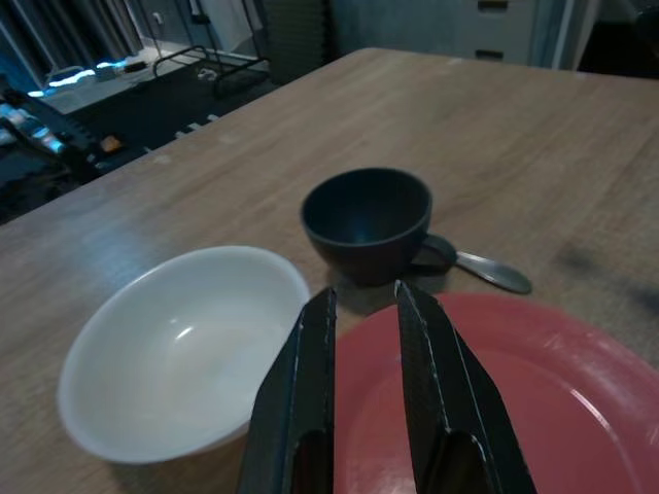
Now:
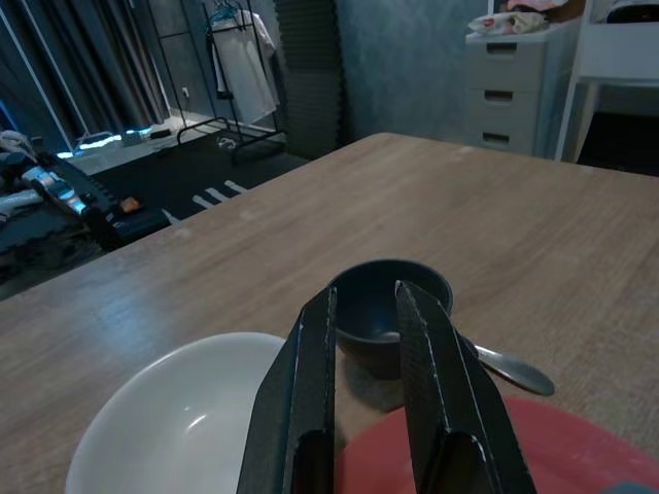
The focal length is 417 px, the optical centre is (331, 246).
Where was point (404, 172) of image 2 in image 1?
[389, 88]
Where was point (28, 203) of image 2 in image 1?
[1, 144]
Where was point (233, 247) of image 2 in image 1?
[214, 171]
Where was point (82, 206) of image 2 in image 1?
[59, 144]
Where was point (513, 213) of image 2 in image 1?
[500, 123]
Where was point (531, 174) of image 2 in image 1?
[521, 83]
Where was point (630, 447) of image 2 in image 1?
[601, 332]
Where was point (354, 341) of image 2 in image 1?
[337, 247]
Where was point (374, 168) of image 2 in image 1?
[358, 85]
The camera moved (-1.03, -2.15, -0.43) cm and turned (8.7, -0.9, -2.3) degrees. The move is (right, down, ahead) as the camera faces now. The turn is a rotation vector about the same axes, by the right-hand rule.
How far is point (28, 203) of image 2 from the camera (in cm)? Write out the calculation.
In image 1: (1, 144)
Lens distortion: small
Without the rotation = (1, 144) rotated by (-8.7, 0.9, 2.3) degrees = (23, 198)
Parallax in x = 23 - 28 = -5 px, too small to triangulate
Estimated depth ≈ 125.9 cm
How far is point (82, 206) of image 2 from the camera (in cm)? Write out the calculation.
In image 1: (59, 144)
Lens distortion: small
Without the rotation = (59, 144) rotated by (-8.7, 0.9, 2.3) degrees = (78, 200)
Parallax in y = 200 - 206 = -6 px, too small to triangulate
Estimated depth ≈ 121.9 cm
